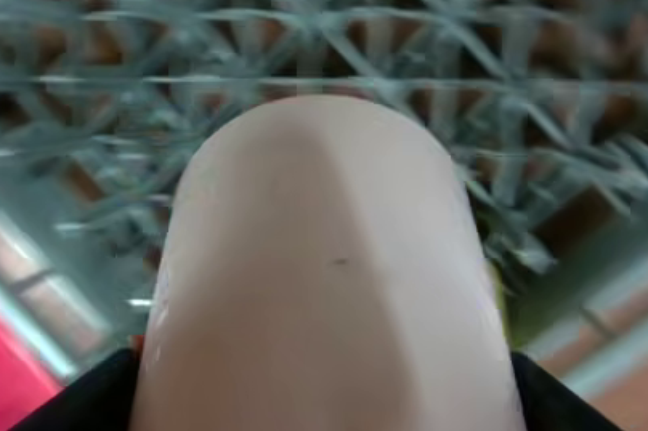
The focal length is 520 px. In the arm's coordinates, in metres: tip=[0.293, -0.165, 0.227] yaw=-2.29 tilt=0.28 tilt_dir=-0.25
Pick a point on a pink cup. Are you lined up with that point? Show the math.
Pink cup: pixel (331, 276)
Going straight down, the gripper lands at: (367, 179)
Gap right in the image ≈ 0.004 m
Gap up in the image ≈ 0.025 m (as if seen from straight overhead; perspective puts the point's pixel below the landing spot)
Image right, in the arm's axes = (cos(yaw), sin(yaw)) = (cos(-2.29), sin(-2.29)) = (-0.659, -0.752)
Image up, in the arm's axes = (-sin(yaw), cos(yaw)) = (0.752, -0.659)
Move = gap right · image right + gap up · image up = 0.004 · (-0.659, -0.752) + 0.025 · (0.752, -0.659) = (0.016, -0.019) m
Target = tip + move = (0.293, -0.165) + (0.016, -0.019) = (0.309, -0.184) m
Length of the move = √(0.016² + (-0.019)²) = 0.025 m
Lined up (within 0.02 m)? 0.025 ≥ 0.02, so no
